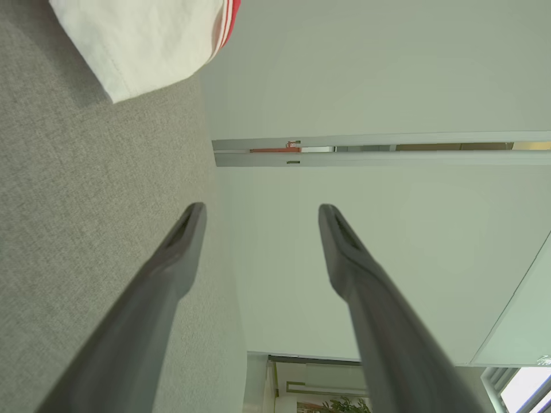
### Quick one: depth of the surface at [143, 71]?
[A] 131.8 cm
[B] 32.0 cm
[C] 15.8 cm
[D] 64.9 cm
C

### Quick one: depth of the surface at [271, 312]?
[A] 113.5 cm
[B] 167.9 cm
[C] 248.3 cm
A

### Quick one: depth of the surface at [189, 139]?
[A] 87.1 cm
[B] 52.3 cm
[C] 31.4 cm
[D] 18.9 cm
C

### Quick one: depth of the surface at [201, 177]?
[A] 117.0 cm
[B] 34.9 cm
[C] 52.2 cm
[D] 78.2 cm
B

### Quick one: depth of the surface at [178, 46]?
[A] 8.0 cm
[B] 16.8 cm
B

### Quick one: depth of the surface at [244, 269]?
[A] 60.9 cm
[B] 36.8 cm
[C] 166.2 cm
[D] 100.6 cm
D

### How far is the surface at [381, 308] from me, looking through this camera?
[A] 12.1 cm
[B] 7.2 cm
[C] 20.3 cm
B

